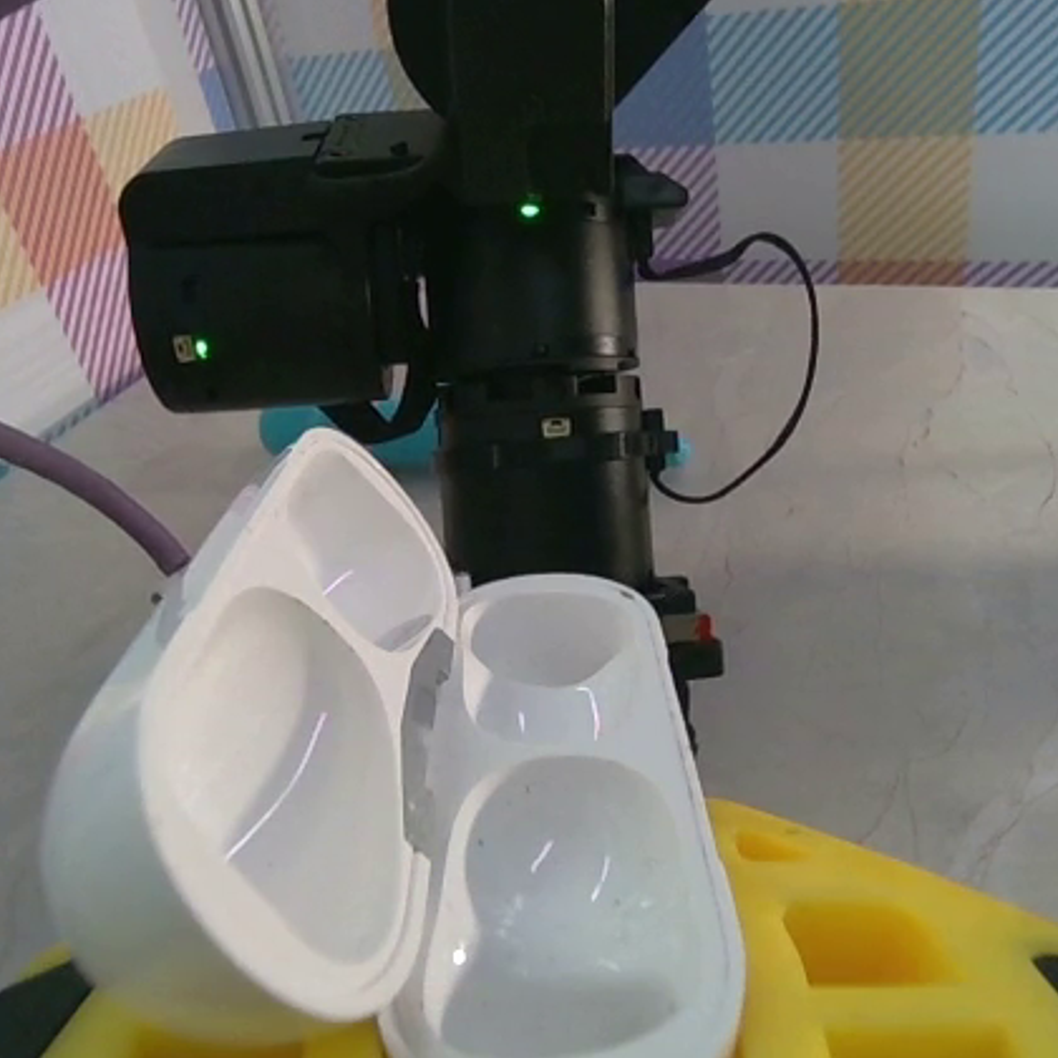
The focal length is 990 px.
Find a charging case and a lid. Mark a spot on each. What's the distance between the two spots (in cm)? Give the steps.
Charging case: at (353, 792), depth ≈ 6.6 cm
Lid: at (290, 699), depth ≈ 6.6 cm
Difference in the image plane ≈ 0.7 cm
Depth difference = 6.6 - 6.6 = 0.0 cm
Distance = √(difference in the image plane² + depth difference²) = √(0.7² + 0.0²) = 0.7 cm
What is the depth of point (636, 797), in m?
0.070
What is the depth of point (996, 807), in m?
0.313
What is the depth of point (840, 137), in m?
0.685
